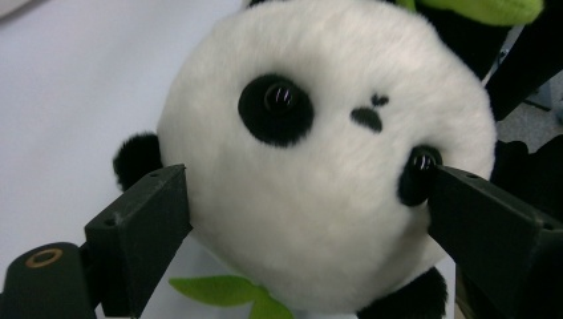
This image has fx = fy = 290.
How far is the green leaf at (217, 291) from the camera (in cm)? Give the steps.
Real size ≈ 4.3 cm
Endpoints: (178, 291), (259, 291)
Size in the image = 259 - 178 = 81 px
Depth = focal length · real size / size in the image = 290 · 4.3 / 81 = 15.4 cm
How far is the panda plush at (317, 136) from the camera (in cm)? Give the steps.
Real size ≈ 9.5 cm
Endpoints: (198, 47), (430, 220)
Size in the image = √((430 - 198)² + (220 - 47)²) = 289 px
Depth = focal length · real size / size in the image = 290 · 9.5 / 289 = 9.5 cm
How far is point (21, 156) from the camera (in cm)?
16.8
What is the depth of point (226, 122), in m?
0.10
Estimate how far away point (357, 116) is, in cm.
9.4
